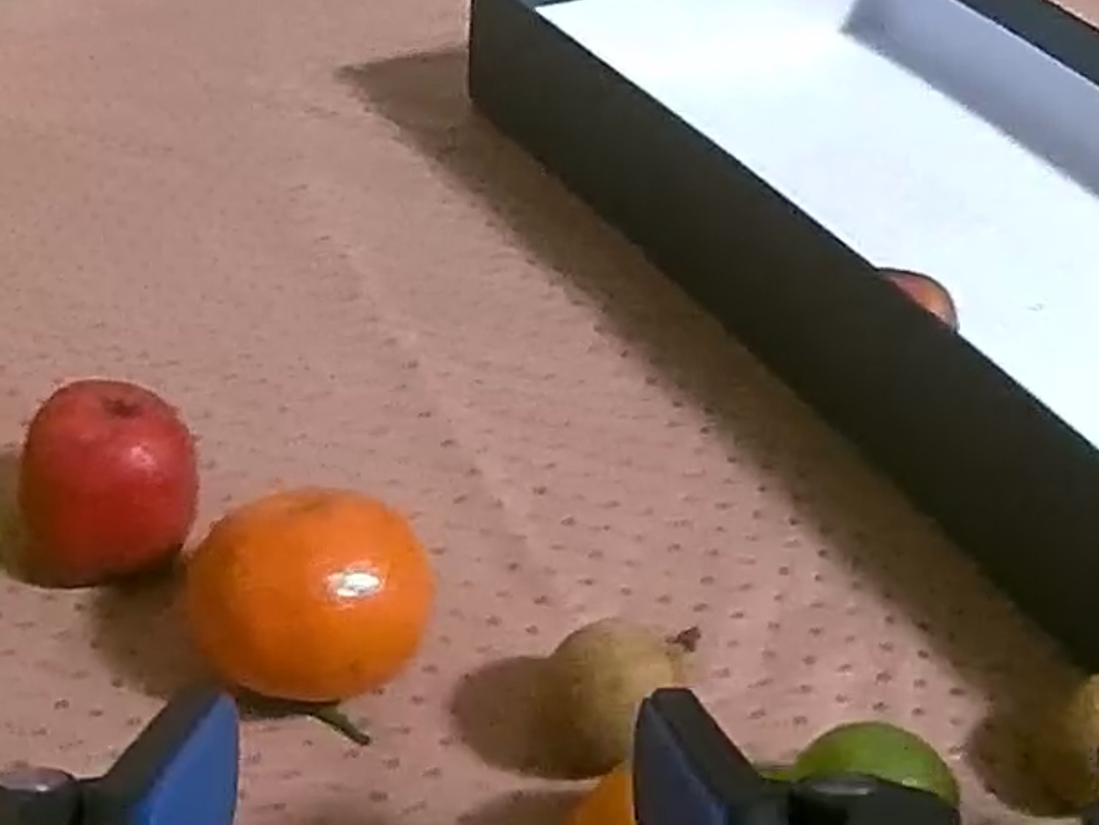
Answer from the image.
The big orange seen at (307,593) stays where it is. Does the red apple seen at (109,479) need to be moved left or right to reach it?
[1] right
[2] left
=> [1] right
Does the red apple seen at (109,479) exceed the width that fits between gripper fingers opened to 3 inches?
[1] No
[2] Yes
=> [1] No
